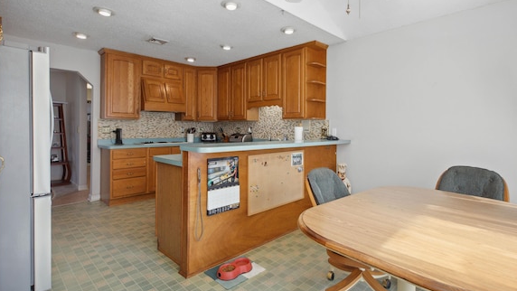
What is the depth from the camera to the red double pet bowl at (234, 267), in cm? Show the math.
Opposite edges: (217, 277), (251, 261)
Actual span parallel to the image plane ≈ 31.2 cm
Span in the image = √((251 − 217)² + (277 − 261)²) = 38 px
Focal length ≈ 260 px
Depth = focal length × actual span / span in the image = 260 × 31.2 / 38 = 213.5 cm
